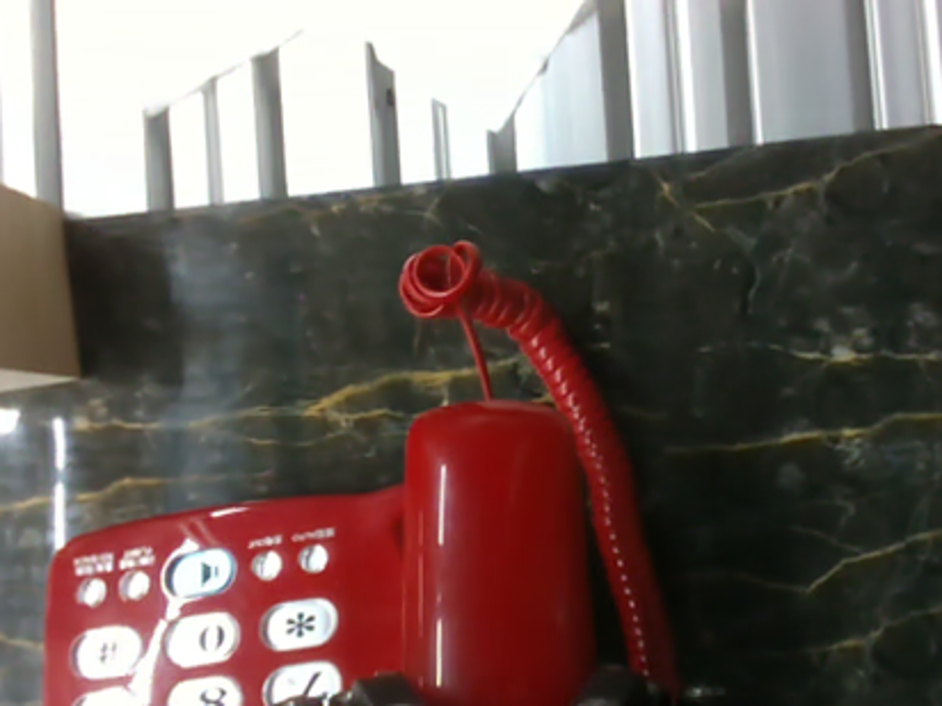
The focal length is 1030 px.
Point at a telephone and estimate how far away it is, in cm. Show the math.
Location: (232, 606)
Endpoints: (48, 580), (625, 457)
Size in the image = √((625 − 48)² + (580 − 457)²) = 590 px
Actual size ≈ 18.4 cm
Depth = focal length × actual size ÷ size in the image = 1030 × 18.4 ÷ 590 = 32.1 cm
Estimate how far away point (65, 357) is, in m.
0.34
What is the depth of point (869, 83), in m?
0.33
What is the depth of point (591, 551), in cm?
33.3
